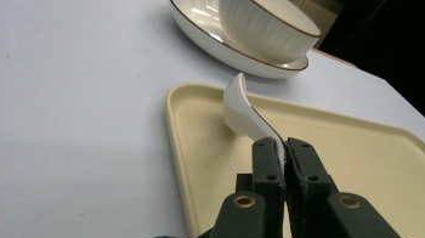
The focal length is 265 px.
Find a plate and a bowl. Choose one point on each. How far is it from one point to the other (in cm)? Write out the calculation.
Plate: pixel (208, 37), depth ≈ 23.9 cm
Bowl: pixel (268, 23), depth ≈ 23.7 cm
Gap across the image ≈ 5.6 cm
Depth gap = 23.9 − 23.7 = 0.2 cm
Distance = √(gap across the image² + depth gap²) = √(5.6² + 0.2²) = 5.6 cm
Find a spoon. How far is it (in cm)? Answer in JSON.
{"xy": [241, 112], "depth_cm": 15.6}
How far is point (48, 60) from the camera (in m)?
0.17
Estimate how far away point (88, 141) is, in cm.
13.9
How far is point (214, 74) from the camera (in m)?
0.26
